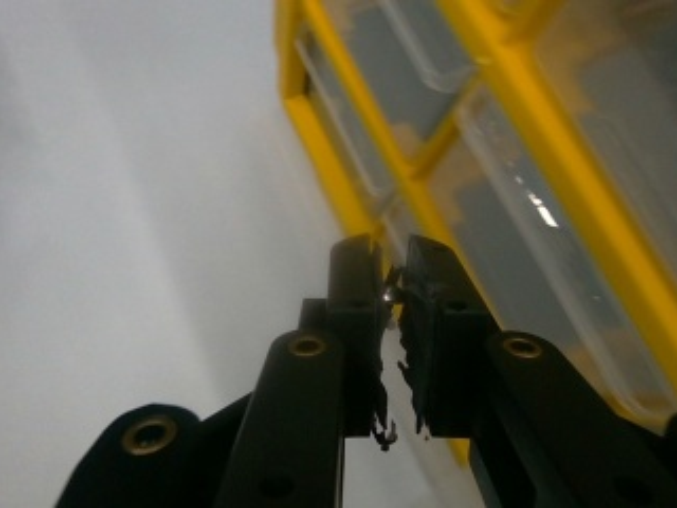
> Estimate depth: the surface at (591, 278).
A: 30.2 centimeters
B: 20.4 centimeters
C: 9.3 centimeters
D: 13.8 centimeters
D: 13.8 centimeters
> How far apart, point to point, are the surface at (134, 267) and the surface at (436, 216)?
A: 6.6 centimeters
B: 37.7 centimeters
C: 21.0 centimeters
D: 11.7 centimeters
C: 21.0 centimeters
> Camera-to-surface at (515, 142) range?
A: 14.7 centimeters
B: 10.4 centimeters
A: 14.7 centimeters
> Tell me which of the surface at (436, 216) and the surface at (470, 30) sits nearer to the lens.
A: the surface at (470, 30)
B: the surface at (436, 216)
A: the surface at (470, 30)
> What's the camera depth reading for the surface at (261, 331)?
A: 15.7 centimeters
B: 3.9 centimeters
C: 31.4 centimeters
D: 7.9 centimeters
C: 31.4 centimeters
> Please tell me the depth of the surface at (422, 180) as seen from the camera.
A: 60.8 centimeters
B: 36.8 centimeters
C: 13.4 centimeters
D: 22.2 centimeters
D: 22.2 centimeters
